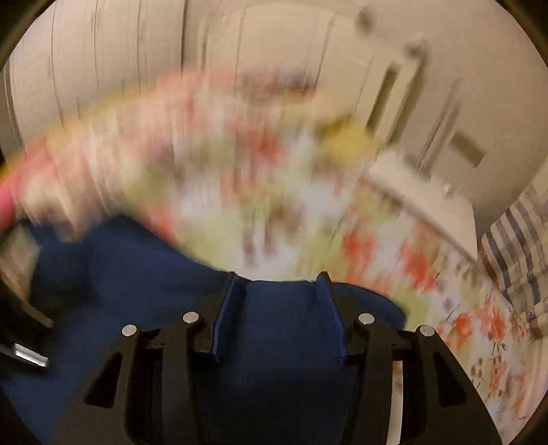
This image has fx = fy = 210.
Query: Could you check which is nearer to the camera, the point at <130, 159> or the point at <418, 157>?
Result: the point at <130, 159>
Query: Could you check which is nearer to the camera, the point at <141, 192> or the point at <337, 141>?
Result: the point at <141, 192>
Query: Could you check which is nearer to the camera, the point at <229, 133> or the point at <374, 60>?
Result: the point at <229, 133>
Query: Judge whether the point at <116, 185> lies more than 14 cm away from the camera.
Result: yes
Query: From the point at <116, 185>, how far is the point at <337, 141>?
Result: 75.7 cm
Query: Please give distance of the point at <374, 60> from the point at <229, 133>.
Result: 84.0 cm
